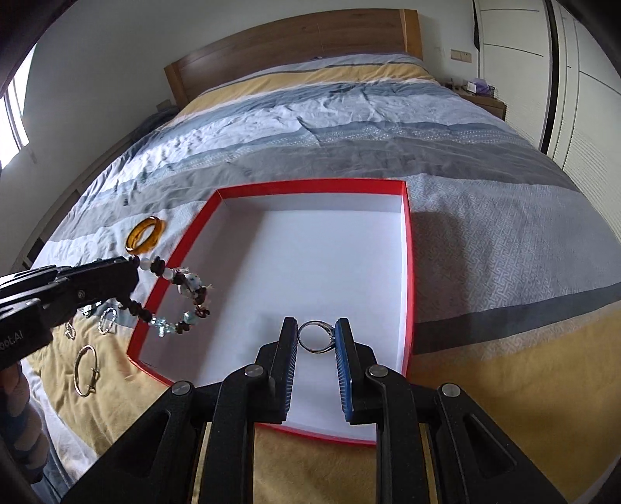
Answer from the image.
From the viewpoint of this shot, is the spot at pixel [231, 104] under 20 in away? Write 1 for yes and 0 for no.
0
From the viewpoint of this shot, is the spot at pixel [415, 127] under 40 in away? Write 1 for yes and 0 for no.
1
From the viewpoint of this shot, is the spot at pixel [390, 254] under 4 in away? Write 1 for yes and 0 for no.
0
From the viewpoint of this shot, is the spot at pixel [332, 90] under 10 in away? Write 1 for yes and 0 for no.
0
